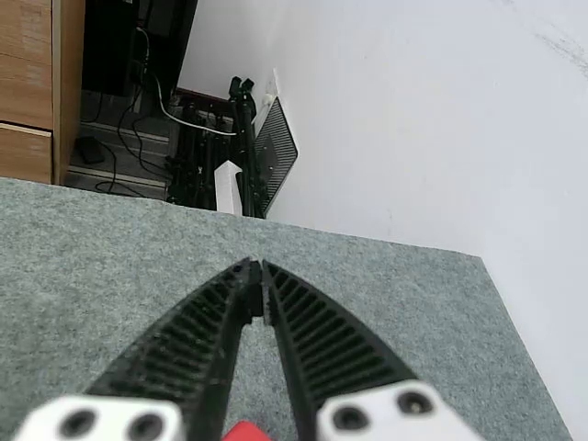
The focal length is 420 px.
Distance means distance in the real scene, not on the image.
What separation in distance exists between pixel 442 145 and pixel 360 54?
1.014 ft

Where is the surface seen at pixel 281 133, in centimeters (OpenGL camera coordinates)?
(-1.9, 21.2, -108.3)

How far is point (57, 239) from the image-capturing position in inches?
13.08

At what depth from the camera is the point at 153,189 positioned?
1224 mm

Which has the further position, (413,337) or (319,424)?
(413,337)

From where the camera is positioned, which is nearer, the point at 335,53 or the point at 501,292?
the point at 501,292

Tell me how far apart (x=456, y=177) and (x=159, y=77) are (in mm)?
1041

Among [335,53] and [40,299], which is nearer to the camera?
[40,299]

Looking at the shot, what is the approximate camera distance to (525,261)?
47.7cm

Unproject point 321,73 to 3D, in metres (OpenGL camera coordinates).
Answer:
(0.073, 0.323, -0.950)

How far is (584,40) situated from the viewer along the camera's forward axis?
0.430 m

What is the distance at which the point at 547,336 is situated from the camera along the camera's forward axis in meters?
0.444

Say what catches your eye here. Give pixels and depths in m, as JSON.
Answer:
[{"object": "white wall", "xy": [412, 110], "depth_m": 0.666}]

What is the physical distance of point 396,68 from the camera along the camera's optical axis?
2.343 ft

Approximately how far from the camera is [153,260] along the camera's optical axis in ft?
1.149

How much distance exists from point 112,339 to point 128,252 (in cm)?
7.6

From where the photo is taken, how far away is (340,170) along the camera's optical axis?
82.9 cm

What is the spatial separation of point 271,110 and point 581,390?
952 mm
